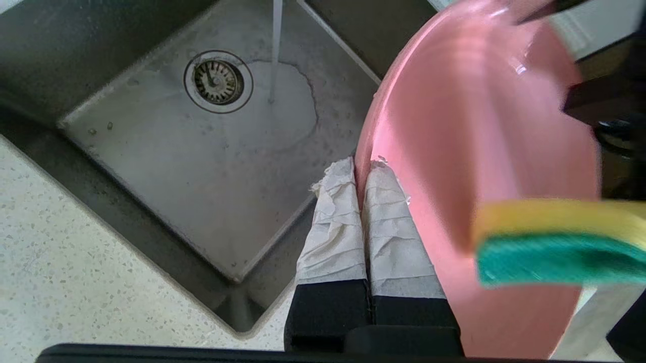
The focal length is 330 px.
1. Find a plate. Give the pixel, then the depth in cm. Answer "NOT_FOUND" if you can't see it.
x=479, y=125, 18.2 cm
2. What's the distance from my viewpoint to the spot at x=42, y=197? Reply in plain English.
Maybe 30.3 cm.
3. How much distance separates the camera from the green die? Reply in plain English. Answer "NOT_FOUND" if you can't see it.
NOT_FOUND
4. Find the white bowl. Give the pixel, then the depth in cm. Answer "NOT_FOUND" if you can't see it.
NOT_FOUND
5. Not the pixel distance, the real one: how far is the spot at x=21, y=246 from the basin located at x=192, y=166? Reply in plain English. Answer "NOT_FOUND" if you can't see it.
They're about 28.2 cm apart.
